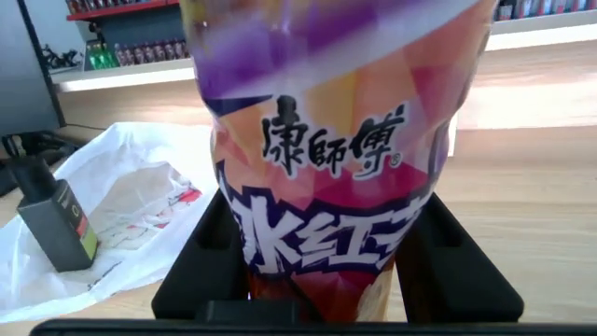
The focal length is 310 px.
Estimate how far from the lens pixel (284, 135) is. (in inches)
It's roughly 2.2 in from the lens.

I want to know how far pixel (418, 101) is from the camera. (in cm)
The camera is 5.4 cm from pixel (418, 101).

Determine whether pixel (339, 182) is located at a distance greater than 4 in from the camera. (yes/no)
no

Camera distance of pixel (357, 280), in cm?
7.8 cm.

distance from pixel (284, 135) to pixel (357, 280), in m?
Around 0.045 m, point to point.

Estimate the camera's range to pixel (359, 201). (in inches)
2.5 in or so.

